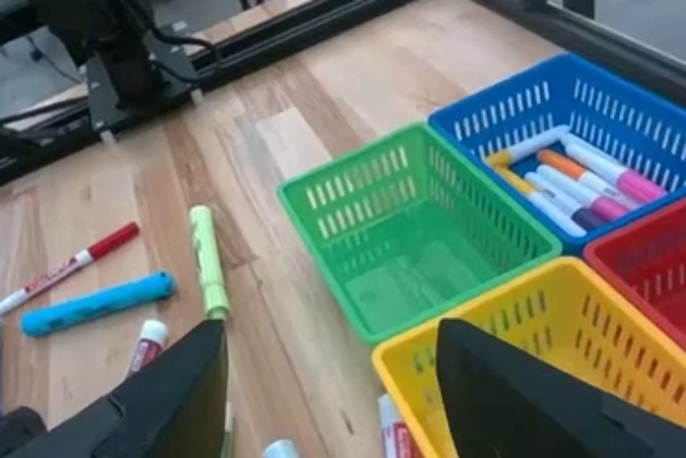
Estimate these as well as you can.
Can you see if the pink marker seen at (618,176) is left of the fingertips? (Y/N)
N
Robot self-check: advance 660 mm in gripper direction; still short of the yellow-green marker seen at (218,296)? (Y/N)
N
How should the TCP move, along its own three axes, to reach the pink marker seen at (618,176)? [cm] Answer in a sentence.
The hand-frame displacement from the fingertips to the pink marker seen at (618,176) is 20 cm to the right, 4 cm down and 26 cm forward.
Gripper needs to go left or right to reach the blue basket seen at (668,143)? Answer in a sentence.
To reach the blue basket seen at (668,143), the hand has to go right.
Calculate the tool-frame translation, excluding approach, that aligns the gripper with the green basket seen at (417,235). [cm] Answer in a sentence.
The sideways and vertical offset from the gripper's axis to the green basket seen at (417,235) is 9 cm to the right and 9 cm down.
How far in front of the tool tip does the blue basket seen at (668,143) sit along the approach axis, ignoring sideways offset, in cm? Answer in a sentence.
Projected onto the approach axis, the distance from the fingertips to the blue basket seen at (668,143) comes to 25 cm.
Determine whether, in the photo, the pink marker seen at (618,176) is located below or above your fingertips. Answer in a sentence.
The pink marker seen at (618,176) appears above the fingertips in the photo.
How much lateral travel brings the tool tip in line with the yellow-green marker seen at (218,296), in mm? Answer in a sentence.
I need to move sideways to line up with the yellow-green marker seen at (218,296), and the move is 50 mm to the left.
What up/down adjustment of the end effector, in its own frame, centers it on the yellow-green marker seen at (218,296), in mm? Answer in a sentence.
In gripper coordinates, the vertical correction needed to align with the yellow-green marker seen at (218,296) is 126 mm down.
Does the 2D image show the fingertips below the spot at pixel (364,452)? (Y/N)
N.
